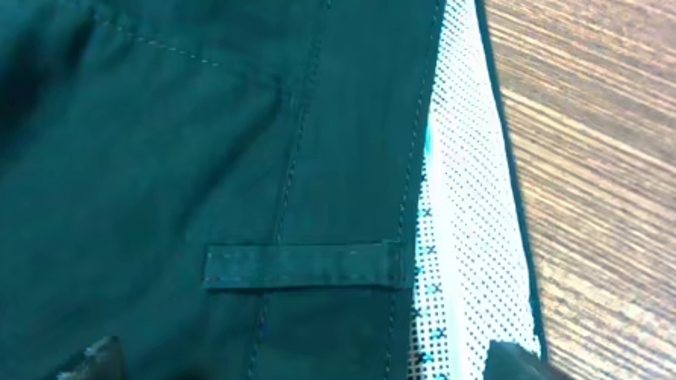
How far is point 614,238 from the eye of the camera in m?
0.129

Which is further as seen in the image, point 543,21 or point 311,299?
point 543,21

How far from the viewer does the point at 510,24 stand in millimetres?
153

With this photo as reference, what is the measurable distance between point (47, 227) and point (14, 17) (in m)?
0.068

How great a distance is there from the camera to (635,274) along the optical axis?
0.126 meters

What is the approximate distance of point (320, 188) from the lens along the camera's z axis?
130 mm

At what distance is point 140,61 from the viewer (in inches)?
5.60

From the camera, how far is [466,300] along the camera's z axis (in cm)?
12.4

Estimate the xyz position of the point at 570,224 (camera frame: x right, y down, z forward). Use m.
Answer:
(0.060, 0.009, 0.131)

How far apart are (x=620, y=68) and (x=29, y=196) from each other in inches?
6.78

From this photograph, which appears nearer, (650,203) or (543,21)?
(650,203)

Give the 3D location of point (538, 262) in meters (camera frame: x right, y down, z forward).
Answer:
(0.051, 0.019, 0.127)

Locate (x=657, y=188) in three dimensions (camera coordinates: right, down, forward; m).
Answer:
(0.085, 0.000, 0.133)

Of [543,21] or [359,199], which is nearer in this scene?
[359,199]

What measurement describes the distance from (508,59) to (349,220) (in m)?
0.071

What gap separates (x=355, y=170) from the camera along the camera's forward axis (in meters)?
0.132

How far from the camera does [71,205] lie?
129 mm

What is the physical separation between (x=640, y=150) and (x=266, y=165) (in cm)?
10.3

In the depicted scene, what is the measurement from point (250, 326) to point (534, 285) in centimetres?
7.1

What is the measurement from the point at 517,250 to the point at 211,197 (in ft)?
0.266

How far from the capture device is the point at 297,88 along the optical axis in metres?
0.140
